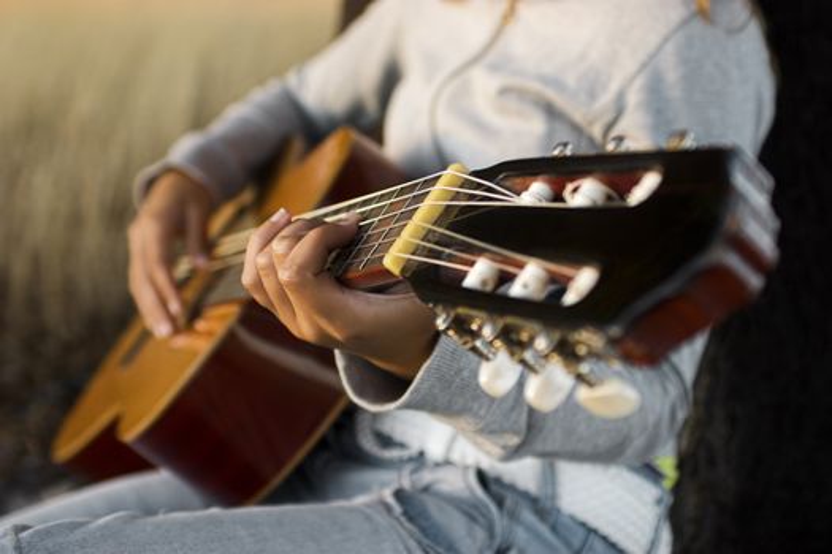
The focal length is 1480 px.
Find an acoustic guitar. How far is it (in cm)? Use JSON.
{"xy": [465, 263], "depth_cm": 106.8}
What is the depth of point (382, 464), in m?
1.540
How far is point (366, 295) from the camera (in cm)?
118.2
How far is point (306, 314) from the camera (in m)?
1.195
